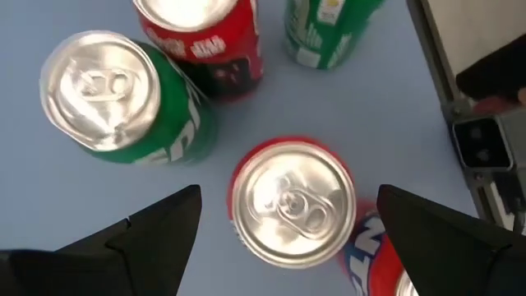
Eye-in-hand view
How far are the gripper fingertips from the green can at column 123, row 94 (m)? ~0.08 m.
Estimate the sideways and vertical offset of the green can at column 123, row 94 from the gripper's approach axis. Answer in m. 0.07 m to the left, then 0.04 m up.
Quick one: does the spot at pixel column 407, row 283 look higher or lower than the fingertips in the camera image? Lower.
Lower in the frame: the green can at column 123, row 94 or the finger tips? The finger tips.
